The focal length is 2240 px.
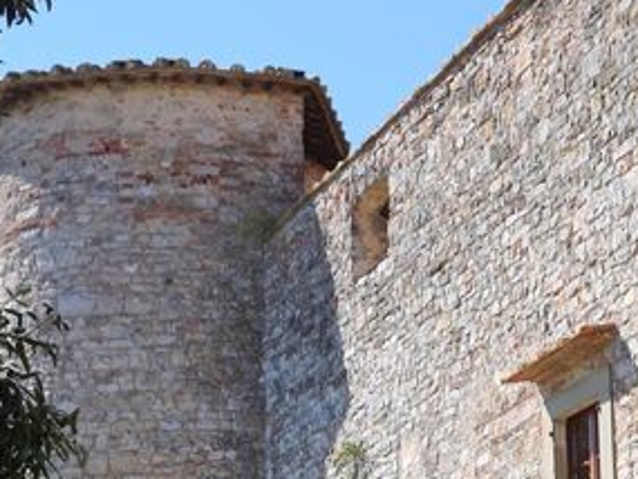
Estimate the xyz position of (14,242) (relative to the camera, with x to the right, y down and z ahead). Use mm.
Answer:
(-2520, 26, 18664)

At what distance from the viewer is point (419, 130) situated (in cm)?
1555

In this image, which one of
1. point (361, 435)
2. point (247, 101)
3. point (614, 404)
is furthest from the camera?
point (247, 101)

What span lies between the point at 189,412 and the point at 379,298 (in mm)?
2567

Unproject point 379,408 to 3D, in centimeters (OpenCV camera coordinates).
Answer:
(42, 118, 1572)

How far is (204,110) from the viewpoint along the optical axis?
18.6m

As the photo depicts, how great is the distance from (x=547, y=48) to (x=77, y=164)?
5887 mm

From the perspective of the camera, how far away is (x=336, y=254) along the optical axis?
55.0 feet

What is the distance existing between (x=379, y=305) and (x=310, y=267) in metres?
1.48

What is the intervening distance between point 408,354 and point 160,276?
3381 mm

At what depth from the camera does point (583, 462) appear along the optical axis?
1293 cm

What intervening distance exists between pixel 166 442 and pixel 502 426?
15.0 ft

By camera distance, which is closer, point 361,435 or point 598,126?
point 598,126

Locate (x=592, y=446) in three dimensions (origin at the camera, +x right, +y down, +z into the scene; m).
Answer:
(1.57, 1.19, 12.83)

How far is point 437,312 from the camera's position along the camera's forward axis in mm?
14938

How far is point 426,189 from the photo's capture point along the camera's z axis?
15.3 m

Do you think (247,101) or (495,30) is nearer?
(495,30)

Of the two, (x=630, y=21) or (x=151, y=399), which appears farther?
(x=151, y=399)

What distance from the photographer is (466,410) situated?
14393 millimetres

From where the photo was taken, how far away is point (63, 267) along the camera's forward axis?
1824cm

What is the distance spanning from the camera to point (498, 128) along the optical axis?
46.9 ft

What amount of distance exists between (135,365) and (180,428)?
0.62 meters

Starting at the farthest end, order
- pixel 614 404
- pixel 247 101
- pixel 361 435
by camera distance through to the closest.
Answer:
pixel 247 101, pixel 361 435, pixel 614 404
